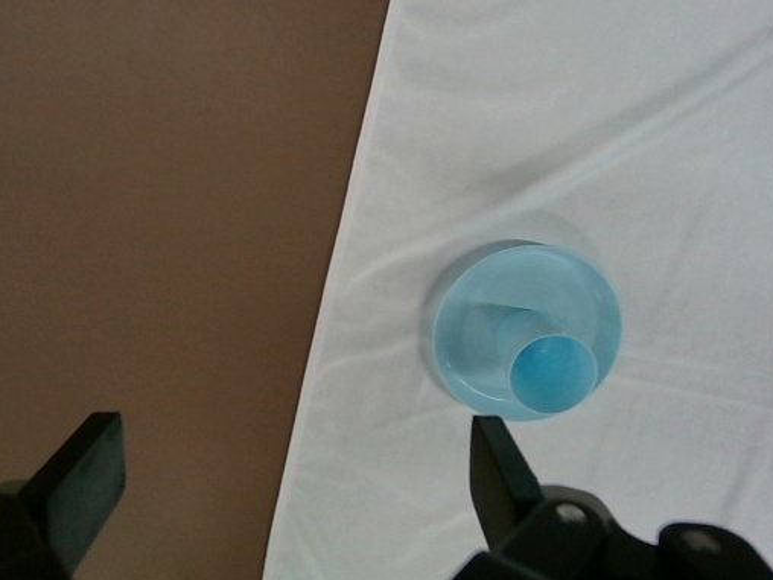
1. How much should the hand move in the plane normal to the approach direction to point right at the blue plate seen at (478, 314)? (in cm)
right: 15 / down: 6
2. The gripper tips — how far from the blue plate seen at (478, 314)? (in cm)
44
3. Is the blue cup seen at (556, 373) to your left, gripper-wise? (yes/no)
no
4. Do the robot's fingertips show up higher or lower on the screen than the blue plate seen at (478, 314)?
lower
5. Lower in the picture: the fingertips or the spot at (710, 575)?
the spot at (710, 575)
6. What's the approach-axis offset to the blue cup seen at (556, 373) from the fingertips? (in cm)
37
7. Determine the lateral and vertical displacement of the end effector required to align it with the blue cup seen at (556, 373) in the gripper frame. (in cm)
right: 21 / down: 11
